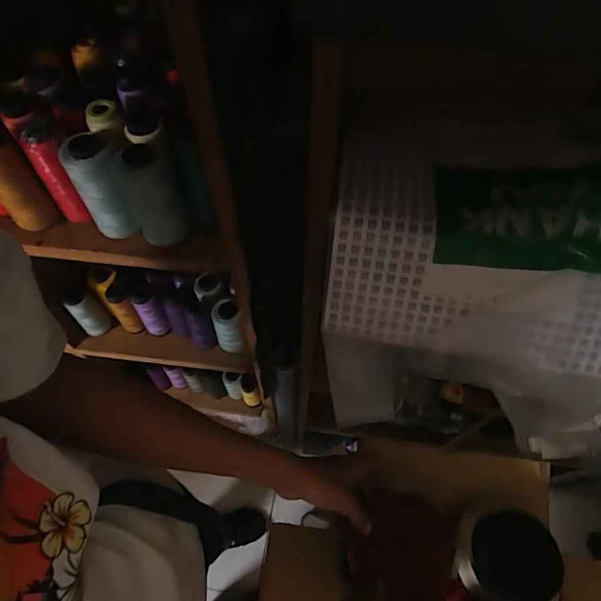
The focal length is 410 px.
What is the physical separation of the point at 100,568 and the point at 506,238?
441mm

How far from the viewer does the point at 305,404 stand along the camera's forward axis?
766 mm

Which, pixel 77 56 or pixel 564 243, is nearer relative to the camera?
pixel 564 243

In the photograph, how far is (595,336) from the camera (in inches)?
15.49

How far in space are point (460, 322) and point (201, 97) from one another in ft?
1.016

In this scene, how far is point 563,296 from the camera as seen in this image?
1.261ft

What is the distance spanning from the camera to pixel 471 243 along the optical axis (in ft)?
1.250

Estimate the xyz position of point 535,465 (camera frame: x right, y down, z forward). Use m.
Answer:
(0.319, 0.224, 0.562)

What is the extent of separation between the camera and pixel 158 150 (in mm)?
390

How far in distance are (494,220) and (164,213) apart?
32.3 centimetres

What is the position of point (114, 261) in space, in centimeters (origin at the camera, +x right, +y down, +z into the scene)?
(-21.4, -4.4, 47.7)

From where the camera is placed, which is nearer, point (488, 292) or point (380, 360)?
point (488, 292)

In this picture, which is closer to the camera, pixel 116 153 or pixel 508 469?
pixel 116 153

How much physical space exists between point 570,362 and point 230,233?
1.210ft

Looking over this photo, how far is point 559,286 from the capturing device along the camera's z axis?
381mm

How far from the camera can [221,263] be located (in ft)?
1.578

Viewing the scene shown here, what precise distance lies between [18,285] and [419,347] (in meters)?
0.346

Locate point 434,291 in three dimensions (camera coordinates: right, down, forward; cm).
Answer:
(13.0, -0.9, 40.2)

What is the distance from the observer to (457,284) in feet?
1.299

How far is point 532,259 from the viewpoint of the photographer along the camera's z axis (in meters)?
0.379

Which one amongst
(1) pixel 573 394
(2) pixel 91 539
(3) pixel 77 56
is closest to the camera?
(2) pixel 91 539

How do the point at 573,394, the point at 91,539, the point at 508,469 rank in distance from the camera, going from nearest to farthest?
the point at 91,539 < the point at 573,394 < the point at 508,469

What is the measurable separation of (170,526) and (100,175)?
345 mm
